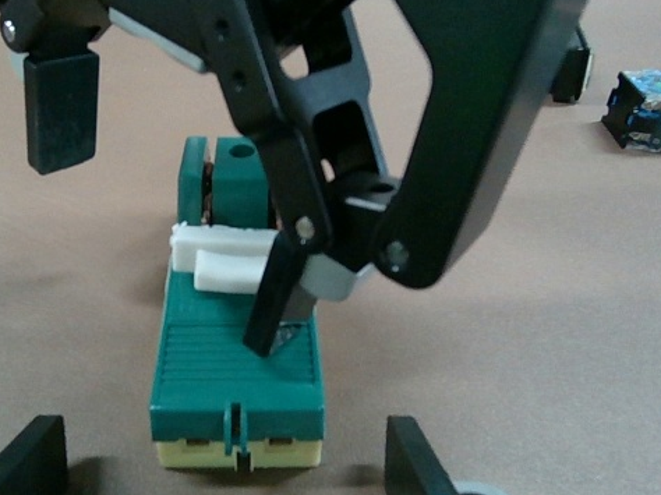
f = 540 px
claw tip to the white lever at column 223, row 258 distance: 0.061 m
